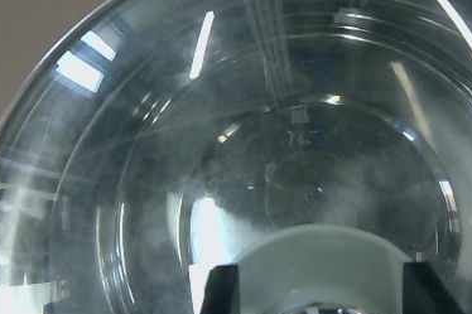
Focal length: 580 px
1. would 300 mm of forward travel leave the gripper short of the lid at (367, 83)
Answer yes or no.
No
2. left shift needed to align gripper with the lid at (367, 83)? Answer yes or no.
No
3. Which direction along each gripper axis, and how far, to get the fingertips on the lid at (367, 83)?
Right 30 mm, up 47 mm, forward 114 mm
